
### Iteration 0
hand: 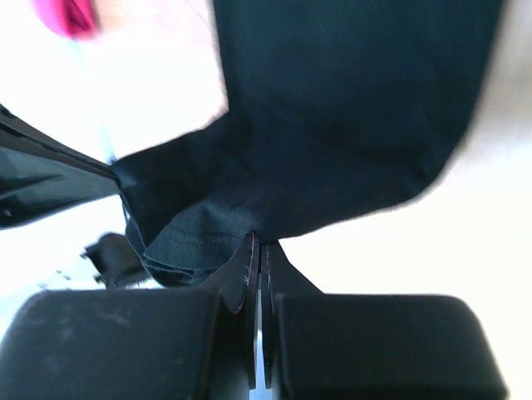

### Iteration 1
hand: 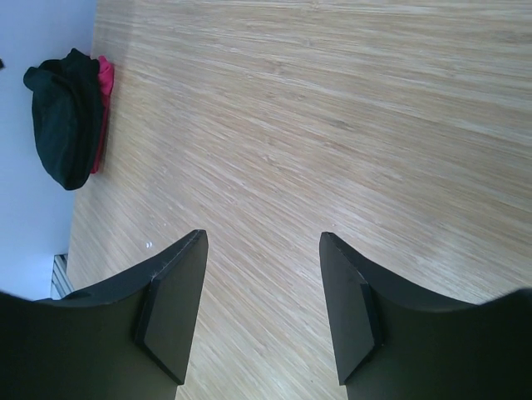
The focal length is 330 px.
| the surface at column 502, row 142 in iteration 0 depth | 17.0 cm. |
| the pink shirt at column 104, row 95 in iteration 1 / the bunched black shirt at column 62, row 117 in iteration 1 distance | 7.3 cm. |
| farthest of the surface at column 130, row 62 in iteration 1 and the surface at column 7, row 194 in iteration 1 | The surface at column 7, row 194 in iteration 1. |
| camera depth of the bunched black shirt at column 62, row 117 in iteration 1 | 52.0 cm. |
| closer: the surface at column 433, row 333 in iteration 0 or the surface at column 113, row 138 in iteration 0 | The surface at column 433, row 333 in iteration 0. |
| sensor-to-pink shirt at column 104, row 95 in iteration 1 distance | 54.0 cm. |
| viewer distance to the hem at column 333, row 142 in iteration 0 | 23.6 cm. |
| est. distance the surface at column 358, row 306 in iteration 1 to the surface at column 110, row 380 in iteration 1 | 6.0 cm. |
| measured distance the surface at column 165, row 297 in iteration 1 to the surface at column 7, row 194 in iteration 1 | 77.7 cm. |
